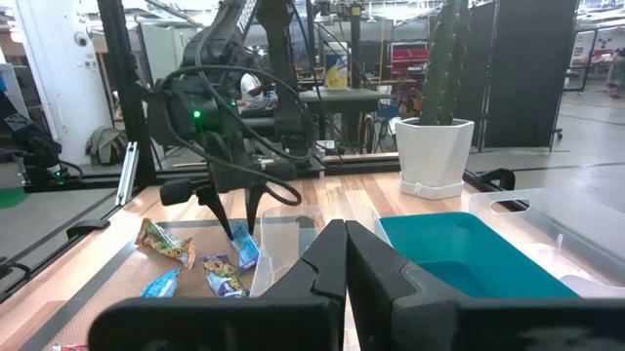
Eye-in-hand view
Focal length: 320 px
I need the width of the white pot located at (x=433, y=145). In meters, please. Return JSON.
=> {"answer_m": 0.126}
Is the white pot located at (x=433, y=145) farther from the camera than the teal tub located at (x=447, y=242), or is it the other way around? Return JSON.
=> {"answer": "white pot"}
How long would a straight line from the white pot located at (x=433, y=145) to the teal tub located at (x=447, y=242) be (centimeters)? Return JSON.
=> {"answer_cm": 23.6}
